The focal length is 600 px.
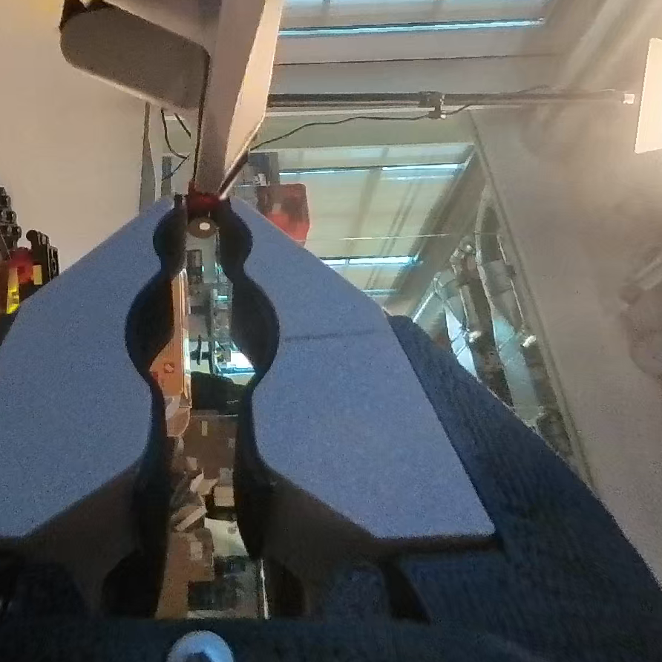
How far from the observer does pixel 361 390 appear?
87 mm

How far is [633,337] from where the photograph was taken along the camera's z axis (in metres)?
3.415

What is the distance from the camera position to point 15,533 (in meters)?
0.062

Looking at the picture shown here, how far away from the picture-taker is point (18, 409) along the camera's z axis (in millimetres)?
74

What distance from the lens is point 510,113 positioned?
3.930 metres

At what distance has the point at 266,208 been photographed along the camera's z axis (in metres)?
4.268
